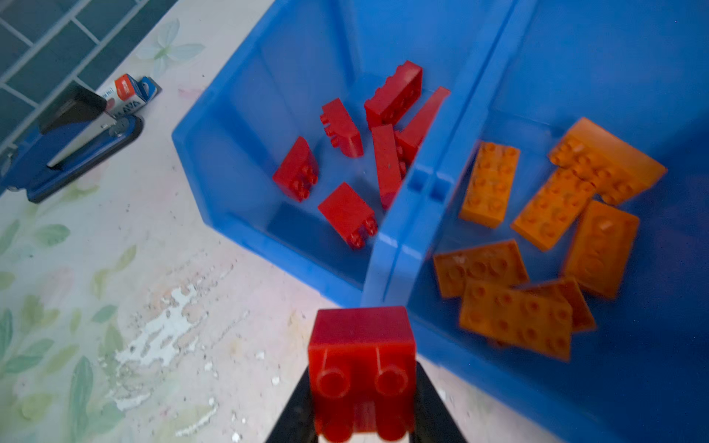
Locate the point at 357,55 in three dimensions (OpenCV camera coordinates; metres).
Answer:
(0.001, -0.176, 0.273)

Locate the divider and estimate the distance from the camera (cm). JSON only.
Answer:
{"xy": [399, 246], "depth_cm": 11.1}

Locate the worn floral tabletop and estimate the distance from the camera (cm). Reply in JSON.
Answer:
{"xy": [153, 268], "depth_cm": 25.6}

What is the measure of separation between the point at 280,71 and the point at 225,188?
9.8cm

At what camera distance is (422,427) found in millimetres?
70

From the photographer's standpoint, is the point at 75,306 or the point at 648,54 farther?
the point at 75,306

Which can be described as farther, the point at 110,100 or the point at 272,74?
the point at 110,100

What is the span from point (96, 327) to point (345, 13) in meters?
0.371

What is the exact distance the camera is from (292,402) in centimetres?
7.3

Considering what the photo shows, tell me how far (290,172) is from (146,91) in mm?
291

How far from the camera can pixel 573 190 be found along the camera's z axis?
0.202m

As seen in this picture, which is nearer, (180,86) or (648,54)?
(648,54)

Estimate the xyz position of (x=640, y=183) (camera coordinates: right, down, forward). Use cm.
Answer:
(20.2, -3.0, 17.7)

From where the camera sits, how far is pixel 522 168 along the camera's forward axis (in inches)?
8.64

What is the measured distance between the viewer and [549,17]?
0.557 feet

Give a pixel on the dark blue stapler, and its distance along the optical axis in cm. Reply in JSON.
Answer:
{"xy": [73, 153], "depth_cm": 31.4}

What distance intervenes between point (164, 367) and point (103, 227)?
0.179 meters

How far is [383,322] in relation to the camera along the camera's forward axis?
83 millimetres

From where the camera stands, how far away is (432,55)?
23.8cm

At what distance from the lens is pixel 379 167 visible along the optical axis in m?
0.219
